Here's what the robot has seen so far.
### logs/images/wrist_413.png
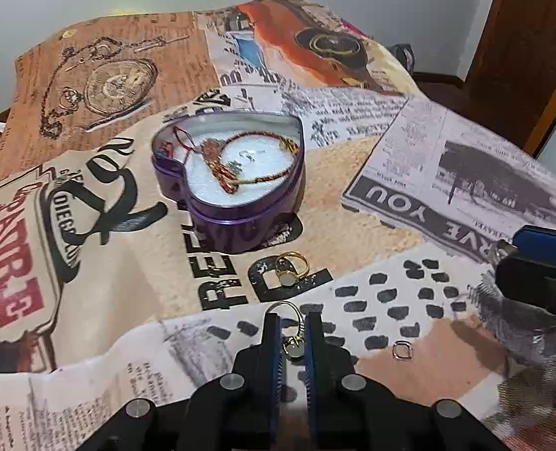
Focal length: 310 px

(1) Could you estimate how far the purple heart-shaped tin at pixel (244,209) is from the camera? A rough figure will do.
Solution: Looks like 150mm.
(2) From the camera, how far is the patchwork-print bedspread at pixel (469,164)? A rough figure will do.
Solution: 224mm, roughly.
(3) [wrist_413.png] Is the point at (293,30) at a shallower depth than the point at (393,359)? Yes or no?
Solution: no
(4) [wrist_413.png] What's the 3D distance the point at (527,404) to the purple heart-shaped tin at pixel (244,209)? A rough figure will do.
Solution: It comes to 170mm.
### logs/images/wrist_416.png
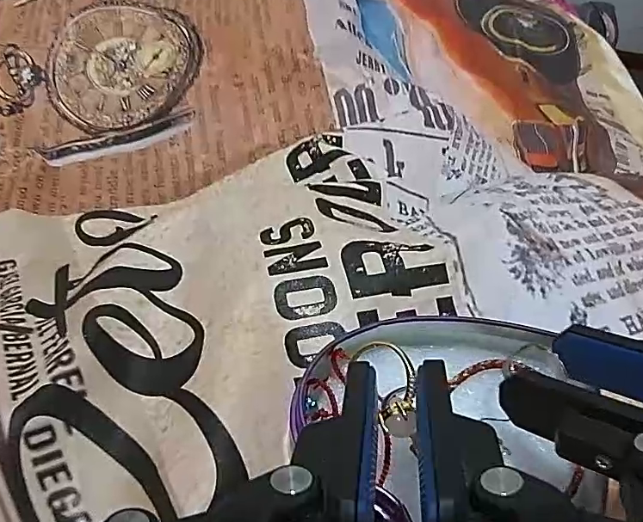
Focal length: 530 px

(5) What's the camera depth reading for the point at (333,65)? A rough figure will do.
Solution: That's 382mm.
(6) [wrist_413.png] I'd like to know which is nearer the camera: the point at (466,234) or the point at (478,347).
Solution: The point at (478,347), I think.
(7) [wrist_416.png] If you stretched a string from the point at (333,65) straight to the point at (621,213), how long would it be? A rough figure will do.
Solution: My estimate is 235mm.
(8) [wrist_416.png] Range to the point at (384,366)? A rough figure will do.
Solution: Somewhere near 162mm.
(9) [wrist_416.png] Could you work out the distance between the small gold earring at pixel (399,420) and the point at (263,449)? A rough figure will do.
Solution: About 44mm apart.
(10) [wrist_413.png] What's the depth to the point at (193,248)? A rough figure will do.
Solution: 162mm from the camera.
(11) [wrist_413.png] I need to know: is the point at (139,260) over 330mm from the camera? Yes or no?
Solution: no
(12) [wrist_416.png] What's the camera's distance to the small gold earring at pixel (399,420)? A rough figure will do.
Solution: I'd estimate 151mm.
